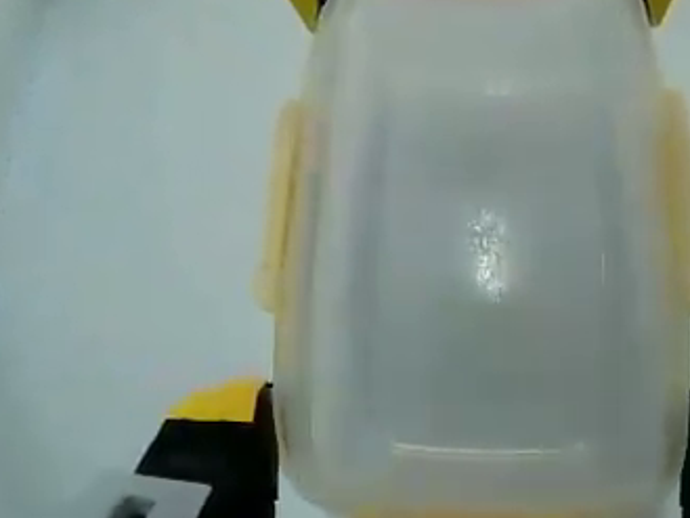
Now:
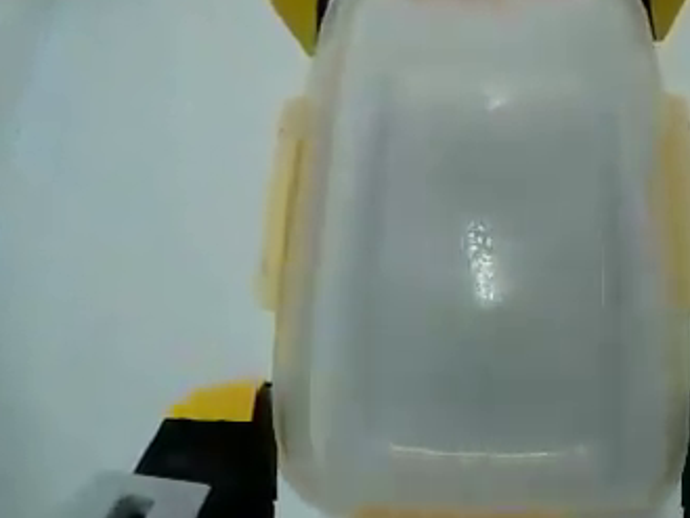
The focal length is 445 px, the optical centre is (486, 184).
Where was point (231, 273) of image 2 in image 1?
[240, 371]
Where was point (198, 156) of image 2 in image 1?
[191, 241]
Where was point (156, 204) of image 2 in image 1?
[153, 290]
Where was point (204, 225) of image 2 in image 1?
[206, 318]
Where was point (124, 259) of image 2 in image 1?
[127, 343]
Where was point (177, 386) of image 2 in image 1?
hidden
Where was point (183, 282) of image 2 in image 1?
[191, 375]
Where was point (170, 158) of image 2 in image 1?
[163, 240]
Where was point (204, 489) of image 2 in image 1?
on the gripper
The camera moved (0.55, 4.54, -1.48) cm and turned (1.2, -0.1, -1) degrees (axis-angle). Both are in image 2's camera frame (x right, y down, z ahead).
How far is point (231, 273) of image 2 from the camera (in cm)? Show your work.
Match in image 1: (240, 371)
Lens distortion: too large to triangulate
Depth ≈ 18.1 cm
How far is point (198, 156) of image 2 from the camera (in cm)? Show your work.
Match in image 1: (191, 241)
Lens distortion: too large to triangulate
Depth ≈ 20.2 cm
